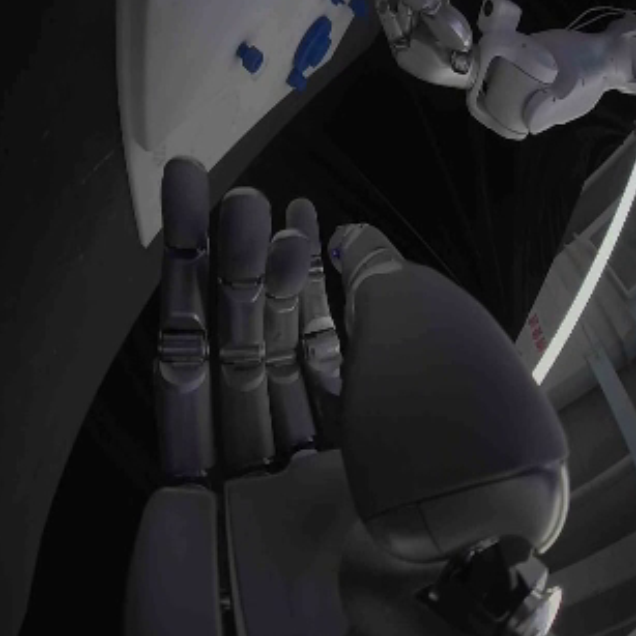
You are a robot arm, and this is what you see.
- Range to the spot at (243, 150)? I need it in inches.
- About 13.2 inches.
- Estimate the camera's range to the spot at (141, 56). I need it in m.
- Looks like 0.085 metres.
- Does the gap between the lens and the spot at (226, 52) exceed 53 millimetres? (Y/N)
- Y
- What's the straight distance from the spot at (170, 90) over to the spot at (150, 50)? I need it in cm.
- Roughly 3.0 centimetres in a straight line.
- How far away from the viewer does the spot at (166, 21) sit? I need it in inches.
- Somewhere near 3.1 inches.
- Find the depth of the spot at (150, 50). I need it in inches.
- I'd say 3.3 inches.
